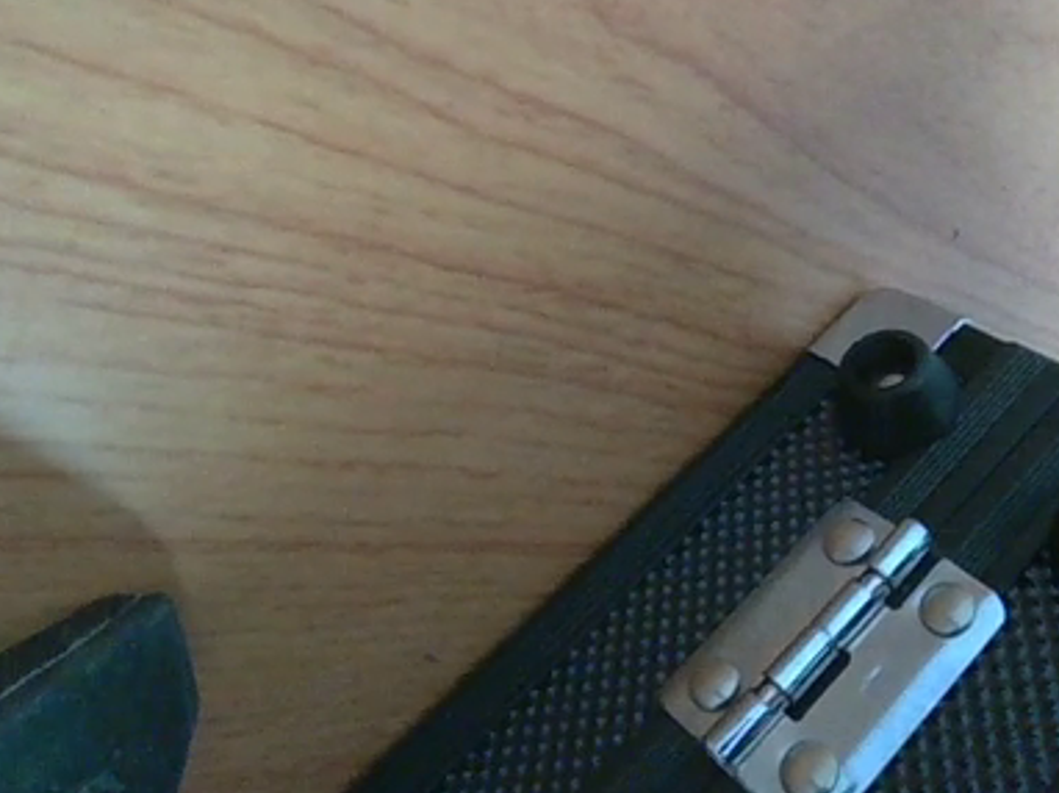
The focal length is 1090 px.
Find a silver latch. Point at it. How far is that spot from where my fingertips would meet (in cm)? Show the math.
Where the fingertips would meet: at (683, 659), depth ≈ 9.5 cm
Silver latch: at (805, 694), depth ≈ 10.5 cm
Forward = object depth - fingertip depth = 10.5 - 9.5 = 1.0 cm
Right of the fingertips ≈ 1.2 cm
Down from the fingertips ≈ 0.7 cm
Total distance = √(forward² + right² + down²) = √(1.0² + 1.2² + 0.7²) = 1.7 cm
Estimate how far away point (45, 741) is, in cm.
7.4
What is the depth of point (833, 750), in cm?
10.0
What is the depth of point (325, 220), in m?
0.095
